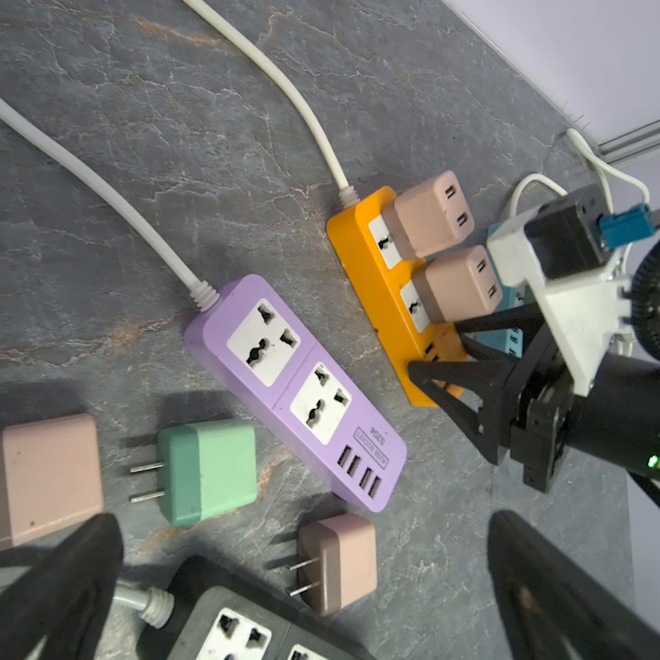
Q1. To drag a cursor across this photo from the orange power strip to the teal plug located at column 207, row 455, which way would you move the mouse, left or right?
1. left
2. right
A1. 1

Q2. Looking from the bottom of the picture upward, is the teal plug seen later than the orange power strip?
1. yes
2. no
A2. 2

Q3. If the orange power strip were pushed sideways until it fit snugly against the teal plug, which way would it travel in the photo, left or right?
1. right
2. left
A3. 2

